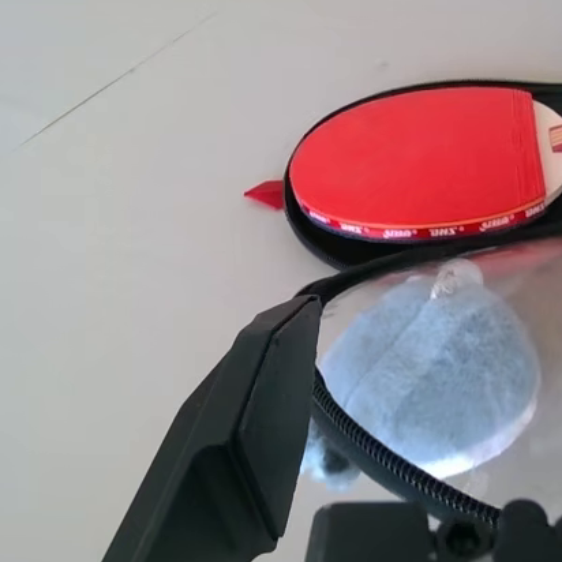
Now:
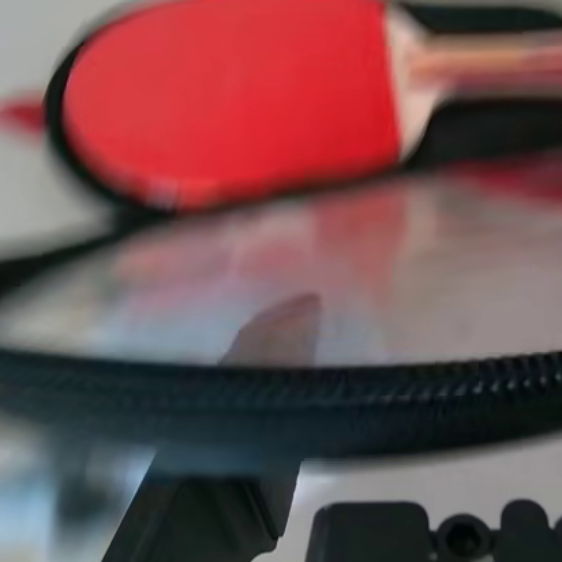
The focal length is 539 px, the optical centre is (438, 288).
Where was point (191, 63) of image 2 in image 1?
[360, 142]
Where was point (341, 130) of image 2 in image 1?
[484, 191]
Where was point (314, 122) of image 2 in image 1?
[461, 185]
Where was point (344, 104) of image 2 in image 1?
[486, 168]
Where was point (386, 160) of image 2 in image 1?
[524, 215]
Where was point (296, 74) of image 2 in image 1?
[445, 145]
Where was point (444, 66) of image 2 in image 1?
out of view
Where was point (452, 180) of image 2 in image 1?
out of view
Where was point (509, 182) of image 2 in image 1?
out of view
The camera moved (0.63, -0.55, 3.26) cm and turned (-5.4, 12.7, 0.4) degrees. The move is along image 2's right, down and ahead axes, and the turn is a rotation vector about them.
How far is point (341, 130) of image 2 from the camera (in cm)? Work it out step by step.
In image 1: (484, 191)
Lens distortion: small
Without the rotation = (484, 191) rotated by (5.4, -12.7, -0.4) degrees = (363, 137)
Disparity in x = 363 - 341 = 22 px
Pixels from centre = 363 - 438 = -75 px
Depth = (focal length * move right - pixels from centre * move ahead) / disparity = (539 * 0.63 - (-75) * 3.26) / 22 = (339.57 - (-244.5)) / 22 = 584.07 / 22 = 26.5 cm
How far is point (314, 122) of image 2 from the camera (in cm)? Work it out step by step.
In image 1: (461, 185)
Lens distortion: small
Without the rotation = (461, 185) rotated by (5.4, -12.7, -0.4) degrees = (339, 129)
Disparity in x = 339 - 314 = 25 px
Pixels from centre = 339 - 438 = -99 px
Depth = (focal length * move right - pixels from centre * move ahead) / disparity = (539 * 0.63 - (-99) * 3.26) / 25 = (339.57 - (-322.74)) / 25 = 662.31 / 25 = 26.5 cm
